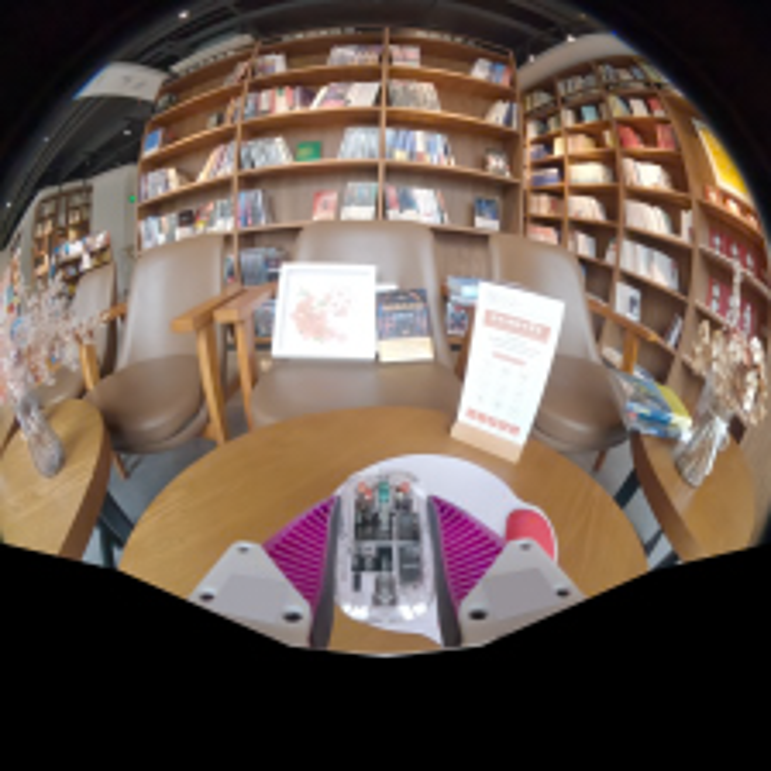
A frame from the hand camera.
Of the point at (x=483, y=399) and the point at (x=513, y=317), the point at (x=513, y=317) is higher.
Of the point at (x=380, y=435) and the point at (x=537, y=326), the point at (x=380, y=435) is lower.
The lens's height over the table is 0.273m.
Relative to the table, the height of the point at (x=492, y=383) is 0.094m.
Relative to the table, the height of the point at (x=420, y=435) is 0.000m.
